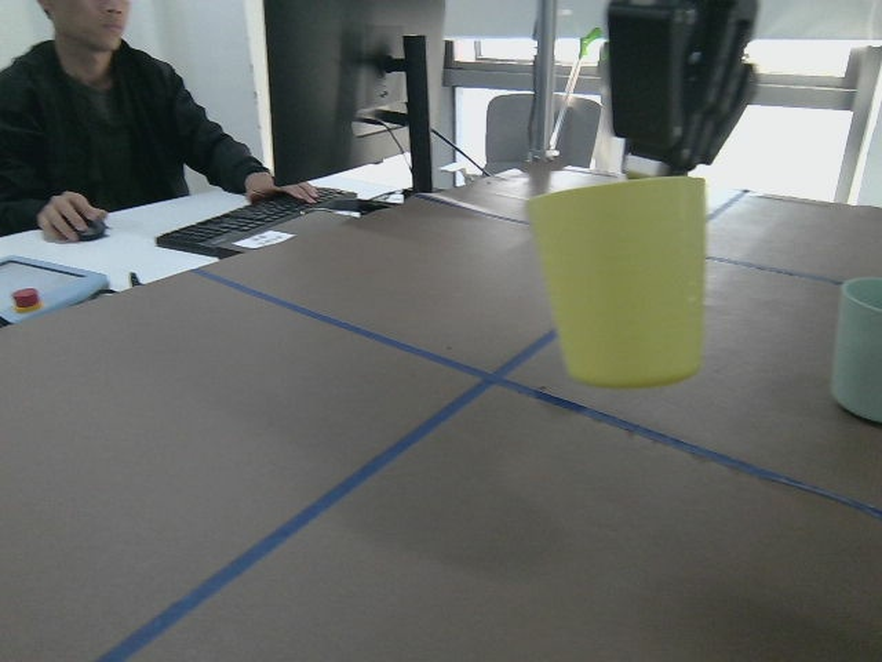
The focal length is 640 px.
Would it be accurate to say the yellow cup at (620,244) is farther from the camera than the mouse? no
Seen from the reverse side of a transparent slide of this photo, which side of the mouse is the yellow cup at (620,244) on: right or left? left
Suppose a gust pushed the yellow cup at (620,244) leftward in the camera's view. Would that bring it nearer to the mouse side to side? yes
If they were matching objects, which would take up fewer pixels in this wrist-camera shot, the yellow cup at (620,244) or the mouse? the mouse
